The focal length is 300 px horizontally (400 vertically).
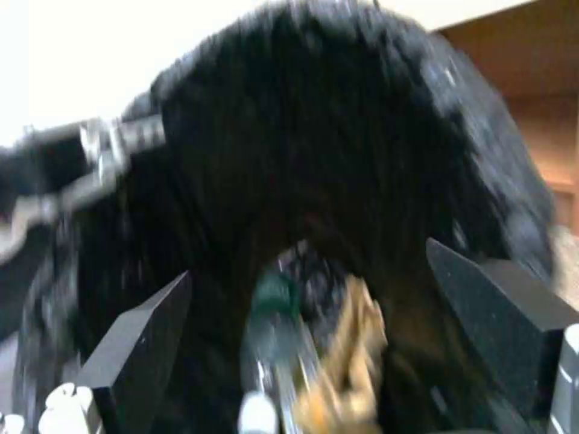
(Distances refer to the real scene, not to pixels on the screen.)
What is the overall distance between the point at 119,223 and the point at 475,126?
0.241 meters

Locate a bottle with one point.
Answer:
(274, 337)

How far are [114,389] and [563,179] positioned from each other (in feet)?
2.026

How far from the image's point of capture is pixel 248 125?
0.262 m

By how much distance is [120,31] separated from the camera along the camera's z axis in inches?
17.72

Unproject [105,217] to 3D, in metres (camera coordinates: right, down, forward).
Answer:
(-0.134, 0.002, 0.216)

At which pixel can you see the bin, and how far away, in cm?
[338, 138], 24.9 cm

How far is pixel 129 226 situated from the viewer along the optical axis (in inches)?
9.27

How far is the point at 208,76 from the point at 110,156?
0.279ft

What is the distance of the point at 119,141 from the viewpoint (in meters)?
0.205

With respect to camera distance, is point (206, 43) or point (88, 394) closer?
point (88, 394)

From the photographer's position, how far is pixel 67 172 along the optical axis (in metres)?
0.178

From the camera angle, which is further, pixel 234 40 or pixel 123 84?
pixel 123 84

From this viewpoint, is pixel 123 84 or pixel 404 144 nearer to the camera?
pixel 404 144

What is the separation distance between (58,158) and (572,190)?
62.0cm

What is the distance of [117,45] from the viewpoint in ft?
1.471

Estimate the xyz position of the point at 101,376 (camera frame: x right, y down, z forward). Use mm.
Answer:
(-47, 31, 74)

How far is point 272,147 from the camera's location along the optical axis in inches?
11.11

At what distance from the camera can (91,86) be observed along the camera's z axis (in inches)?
17.15
